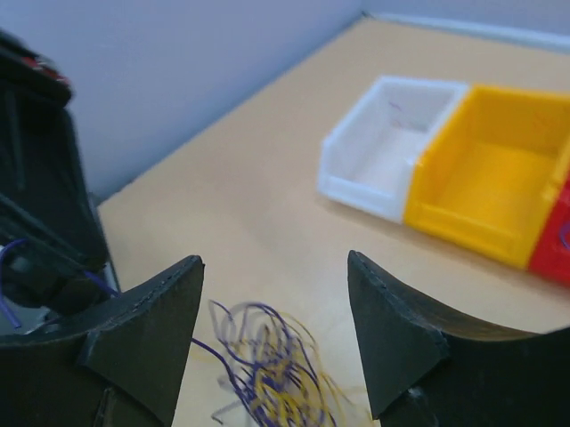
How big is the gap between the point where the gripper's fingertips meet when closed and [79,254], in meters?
0.07

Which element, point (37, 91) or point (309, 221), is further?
point (309, 221)

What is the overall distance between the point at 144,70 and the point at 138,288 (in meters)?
0.67

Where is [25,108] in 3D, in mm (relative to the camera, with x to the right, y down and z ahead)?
(-113, -47, 151)

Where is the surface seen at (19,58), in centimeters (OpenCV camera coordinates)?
(-11.3, -6.7, 14.7)

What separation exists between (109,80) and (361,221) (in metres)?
0.53

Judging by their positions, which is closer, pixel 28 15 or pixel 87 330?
pixel 87 330

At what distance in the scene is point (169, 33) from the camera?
65.0cm

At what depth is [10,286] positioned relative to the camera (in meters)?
0.41

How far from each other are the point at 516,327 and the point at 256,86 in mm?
682

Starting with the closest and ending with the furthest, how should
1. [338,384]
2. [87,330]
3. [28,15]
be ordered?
[87,330], [338,384], [28,15]

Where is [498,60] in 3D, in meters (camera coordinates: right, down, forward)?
(0.322, -0.238, 0.529)

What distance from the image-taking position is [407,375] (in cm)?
7.7

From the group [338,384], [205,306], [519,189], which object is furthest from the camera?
[205,306]

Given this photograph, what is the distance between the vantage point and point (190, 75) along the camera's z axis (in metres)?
0.71

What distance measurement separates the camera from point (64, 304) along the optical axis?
0.47 metres

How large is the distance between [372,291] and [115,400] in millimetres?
72

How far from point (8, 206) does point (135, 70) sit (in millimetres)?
628

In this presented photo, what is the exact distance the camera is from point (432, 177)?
36.8cm

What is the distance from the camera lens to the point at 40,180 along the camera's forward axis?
13.4 centimetres

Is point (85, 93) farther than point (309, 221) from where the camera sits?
Yes

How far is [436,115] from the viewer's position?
45.3 cm

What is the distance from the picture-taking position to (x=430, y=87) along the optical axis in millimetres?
430

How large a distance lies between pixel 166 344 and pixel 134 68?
0.68 m

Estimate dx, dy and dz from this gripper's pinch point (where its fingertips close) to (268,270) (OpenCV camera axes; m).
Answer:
(-0.017, 0.048, 0.286)

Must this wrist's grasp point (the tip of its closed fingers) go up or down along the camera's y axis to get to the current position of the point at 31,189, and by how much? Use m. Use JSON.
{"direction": "up", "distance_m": 0.029}

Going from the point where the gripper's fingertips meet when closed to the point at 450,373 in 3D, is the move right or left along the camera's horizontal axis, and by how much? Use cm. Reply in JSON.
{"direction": "right", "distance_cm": 3.2}
